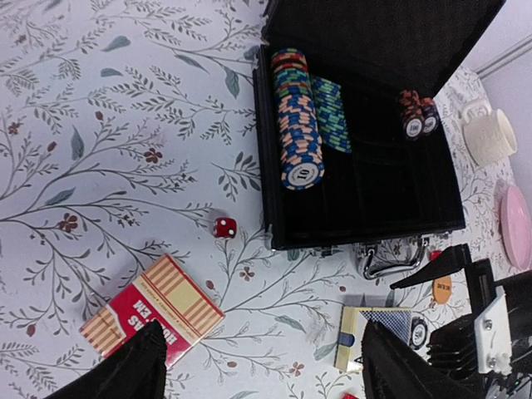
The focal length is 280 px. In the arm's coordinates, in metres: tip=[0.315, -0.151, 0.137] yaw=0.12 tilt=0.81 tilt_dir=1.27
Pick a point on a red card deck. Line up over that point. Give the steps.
Red card deck: at (154, 312)
Where the gripper would land: (204, 306)
Offset right in the picture ≈ -0.037 m
Offset up in the picture ≈ -0.006 m
Picture right, in the arm's axes = (cos(yaw), sin(yaw)) = (cos(0.12), sin(0.12)) = (0.993, 0.120)
Picture up, in the arm's axes = (-sin(yaw), cos(yaw)) = (-0.120, 0.993)
Move = offset right × picture right + offset up × picture up = -0.037 × (0.993, 0.120) + (-0.006) × (-0.120, 0.993) = (-0.036, -0.010) m
New position = tip + move = (0.315, -0.151) + (-0.036, -0.010) = (0.279, -0.161) m
Length of the move = √((-0.036)² + (-0.010)²) = 0.037 m
Lined up to begin with (within 0.02 m)? 0.037 ≥ 0.02, so no
